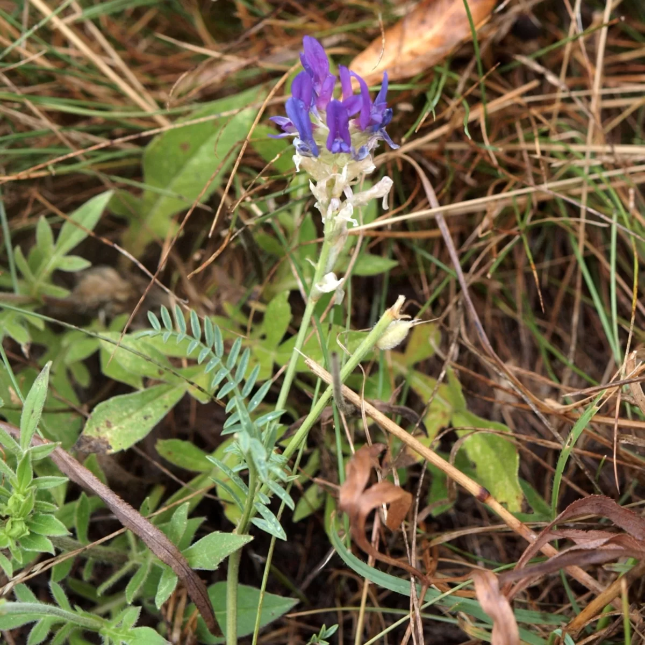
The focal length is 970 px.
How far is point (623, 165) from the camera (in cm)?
30.8
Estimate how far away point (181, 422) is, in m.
0.30
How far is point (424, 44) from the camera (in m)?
0.31
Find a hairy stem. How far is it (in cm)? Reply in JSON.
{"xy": [302, 328], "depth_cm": 22.8}
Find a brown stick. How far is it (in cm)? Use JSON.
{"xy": [454, 474], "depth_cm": 24.3}
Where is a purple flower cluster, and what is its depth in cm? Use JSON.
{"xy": [332, 112], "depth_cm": 21.0}
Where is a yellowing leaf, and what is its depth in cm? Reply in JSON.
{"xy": [129, 417], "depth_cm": 26.8}
